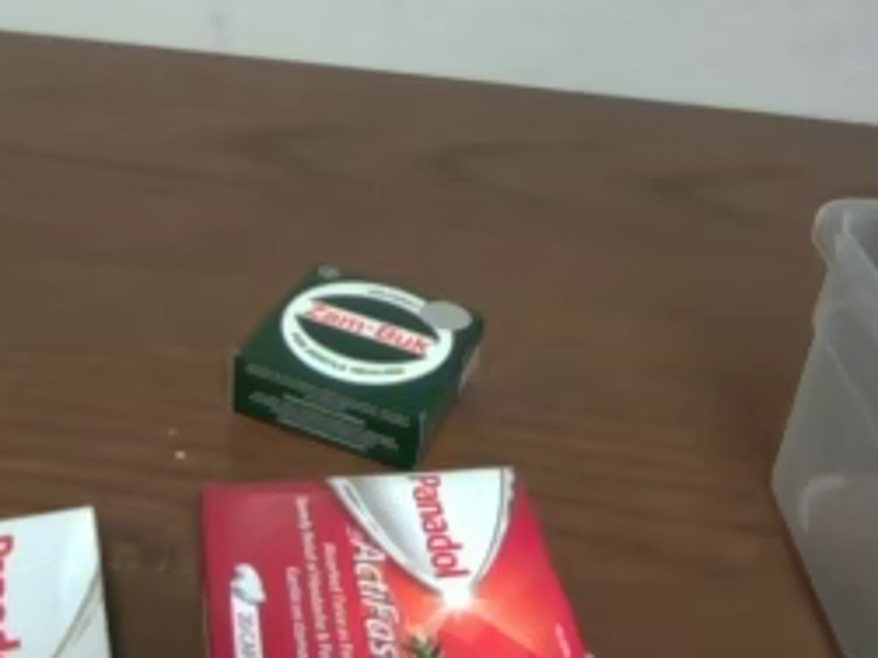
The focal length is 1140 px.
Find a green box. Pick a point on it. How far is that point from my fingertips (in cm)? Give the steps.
Where the fingertips would meet: at (471, 655), depth ≈ 9.5 cm
Green box: at (358, 355), depth ≈ 36.2 cm
Ahead = object depth - fingertip depth = 36.2 - 9.5 = 26.7 cm
Right of the fingertips ≈ -3.8 cm
Down from the fingertips ≈ -0.1 cm
Straight-line distance = √(ahead² + right² + down²) = √(26.7² + (-3.8)² + (-0.1)²) = 27.0 cm
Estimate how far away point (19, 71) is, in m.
0.56
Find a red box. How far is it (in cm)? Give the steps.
Pixel: (397, 656)
Edge pixels: (210, 639), (569, 609)
Span in pixels = √((569 - 210)² + (639 - 609)²) = 360 px
Actual span ≈ 8.5 cm
Depth = focal length · actual span / span in pixels = 1140 · 8.5 / 360 = 26.9 cm
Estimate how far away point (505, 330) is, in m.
0.43
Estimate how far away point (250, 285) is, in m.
0.43
